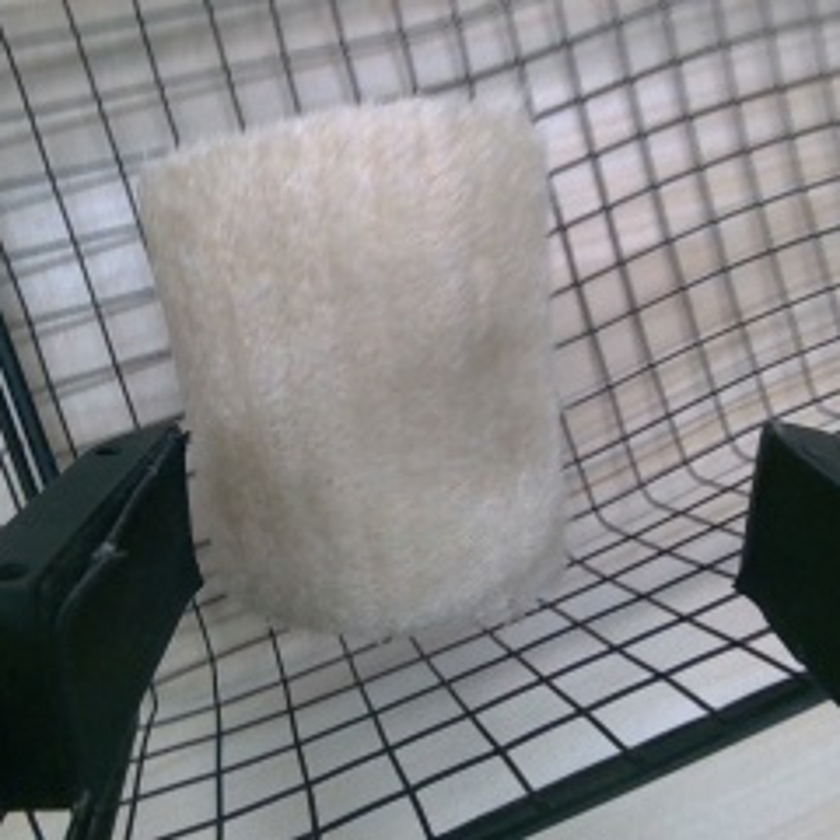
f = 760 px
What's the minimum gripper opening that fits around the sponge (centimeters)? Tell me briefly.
Somewhere near 5.4 centimetres.
